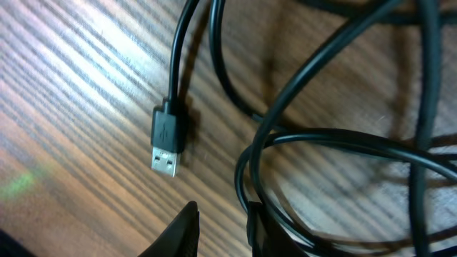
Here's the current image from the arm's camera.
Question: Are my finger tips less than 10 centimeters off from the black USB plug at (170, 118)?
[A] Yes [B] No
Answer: A

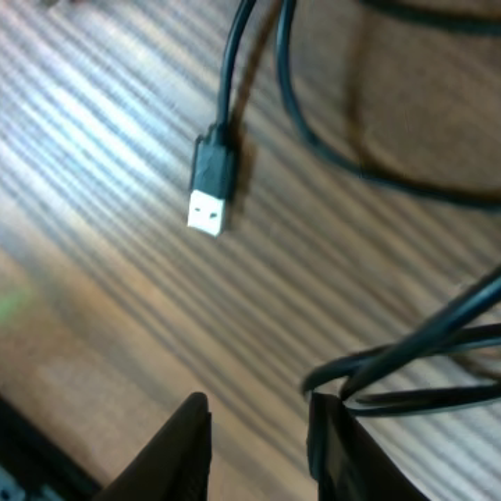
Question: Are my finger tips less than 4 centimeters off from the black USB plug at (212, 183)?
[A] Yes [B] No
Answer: B

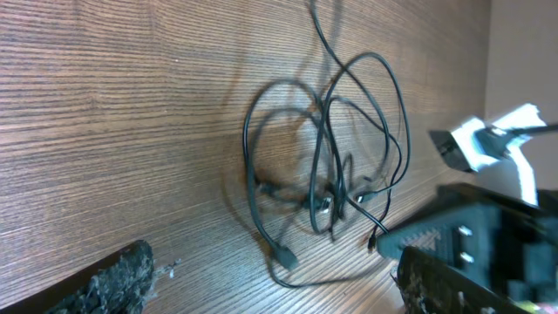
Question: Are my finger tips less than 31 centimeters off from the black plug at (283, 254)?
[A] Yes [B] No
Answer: A

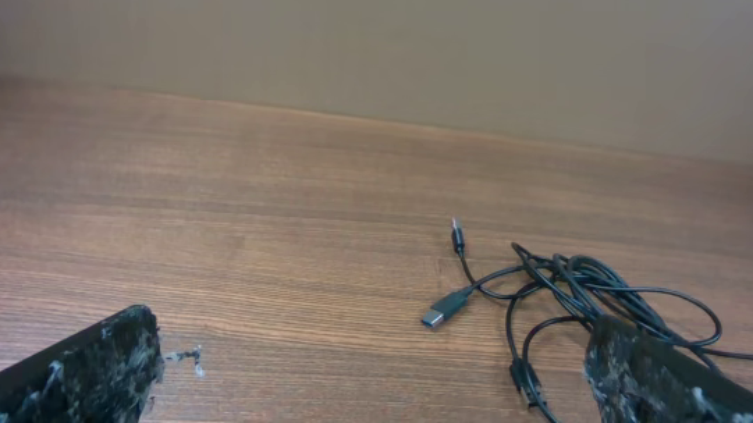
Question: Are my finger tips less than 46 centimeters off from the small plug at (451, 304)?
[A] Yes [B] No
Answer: A

